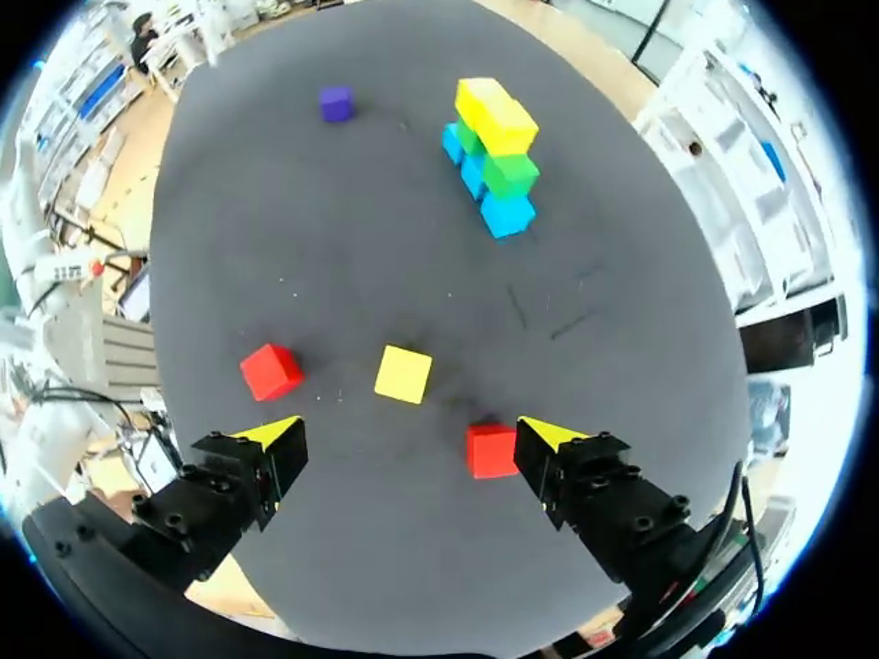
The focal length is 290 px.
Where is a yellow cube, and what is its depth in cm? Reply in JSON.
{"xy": [404, 370], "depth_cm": 17.8}
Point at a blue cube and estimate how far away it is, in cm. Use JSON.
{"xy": [508, 216], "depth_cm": 20.0}
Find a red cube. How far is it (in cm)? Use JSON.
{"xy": [269, 371], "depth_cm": 17.6}
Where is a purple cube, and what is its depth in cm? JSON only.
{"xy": [337, 99], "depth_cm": 22.4}
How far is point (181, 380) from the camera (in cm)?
20.2
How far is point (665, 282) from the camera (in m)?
0.225
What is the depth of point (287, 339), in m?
0.211
